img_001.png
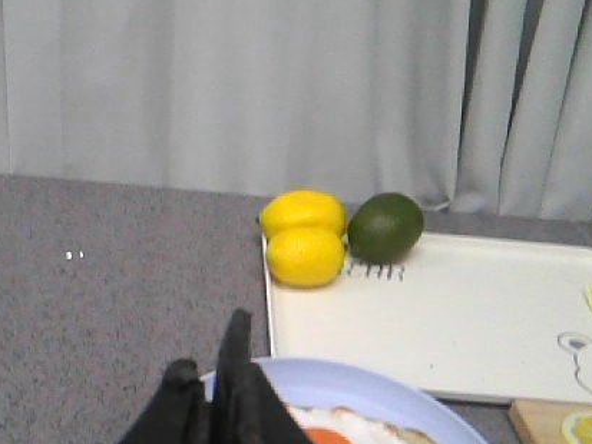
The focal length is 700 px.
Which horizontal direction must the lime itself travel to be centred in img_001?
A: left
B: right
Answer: A
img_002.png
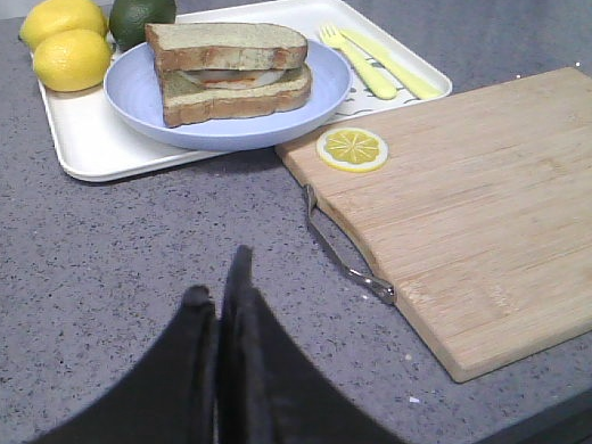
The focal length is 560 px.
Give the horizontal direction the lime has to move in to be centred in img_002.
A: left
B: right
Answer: B
